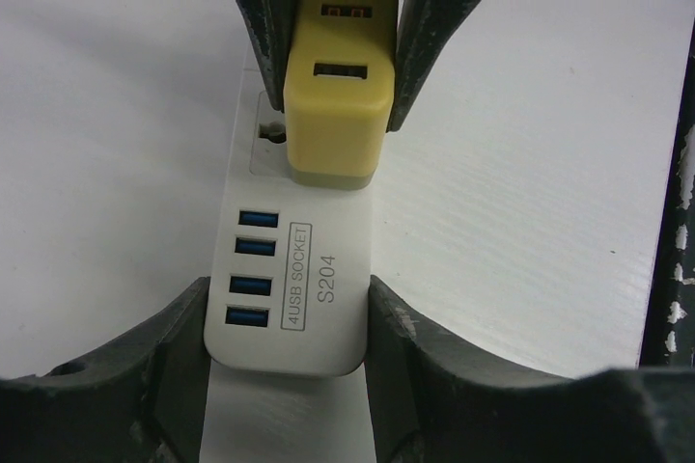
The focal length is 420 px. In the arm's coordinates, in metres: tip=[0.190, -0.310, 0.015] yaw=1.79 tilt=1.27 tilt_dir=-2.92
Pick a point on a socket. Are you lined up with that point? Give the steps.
Socket: pixel (290, 313)
Where the gripper would land, going straight down: (289, 285)
Gap right in the image ≈ 0.000 m
Gap up in the image ≈ -0.015 m
Image right, in the arm's axes = (cos(yaw), sin(yaw)) = (cos(1.79), sin(1.79)) = (-0.217, 0.976)
Image up, in the arm's axes = (-sin(yaw), cos(yaw)) = (-0.976, -0.217)
Move = gap right * image right + gap up * image up = 0.000 * (-0.217, 0.976) + (-0.015) * (-0.976, -0.217) = (0.015, 0.003) m
Goal = tip + move = (0.190, -0.310) + (0.015, 0.003) = (0.205, -0.307) m
Length of the move = sqrt(0.015^2 + 0.003^2) = 0.015 m
Lined up (within 0.02 m)? 0.015 < 0.02, so yes
